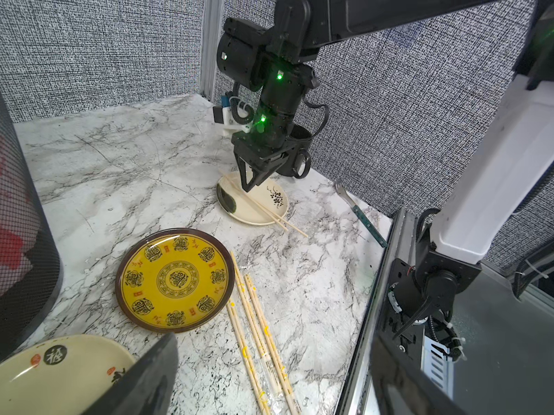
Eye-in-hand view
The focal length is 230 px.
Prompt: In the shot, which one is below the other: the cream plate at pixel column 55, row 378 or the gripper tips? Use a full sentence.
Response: The cream plate at pixel column 55, row 378 appears below the gripper tips in the shot.

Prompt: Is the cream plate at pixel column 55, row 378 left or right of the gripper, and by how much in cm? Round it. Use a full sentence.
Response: The lateral move that lines the hand up with the cream plate at pixel column 55, row 378 is 20 cm to the left.

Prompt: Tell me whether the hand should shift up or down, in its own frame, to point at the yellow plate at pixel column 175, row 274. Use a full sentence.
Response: In the end effector's frame, the vertical direction toward the yellow plate at pixel column 175, row 274 is down.

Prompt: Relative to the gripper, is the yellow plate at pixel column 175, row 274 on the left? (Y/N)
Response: Y.

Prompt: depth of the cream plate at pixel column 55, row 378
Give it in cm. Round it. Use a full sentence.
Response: From the look of it, the cream plate at pixel column 55, row 378 is 22 cm from the camera.

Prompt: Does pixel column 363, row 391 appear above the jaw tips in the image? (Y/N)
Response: N.

